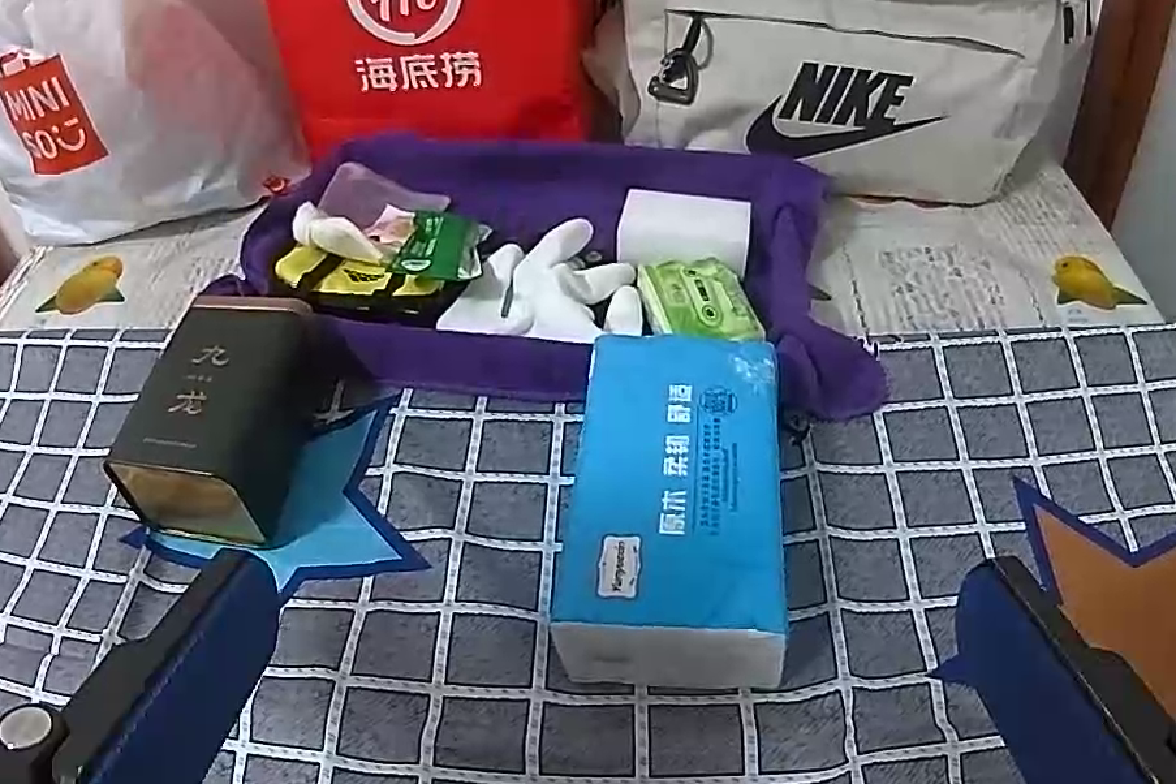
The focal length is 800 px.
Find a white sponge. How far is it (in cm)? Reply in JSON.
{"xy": [683, 223], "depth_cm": 49.0}
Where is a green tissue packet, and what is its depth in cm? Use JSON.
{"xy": [700, 297], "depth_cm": 43.7}
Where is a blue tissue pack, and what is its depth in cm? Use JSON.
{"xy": [679, 505], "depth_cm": 30.9}
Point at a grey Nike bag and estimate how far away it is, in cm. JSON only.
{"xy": [838, 54], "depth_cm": 51.2}
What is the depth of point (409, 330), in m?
0.418
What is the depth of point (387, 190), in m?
0.562
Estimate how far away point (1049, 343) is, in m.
0.423
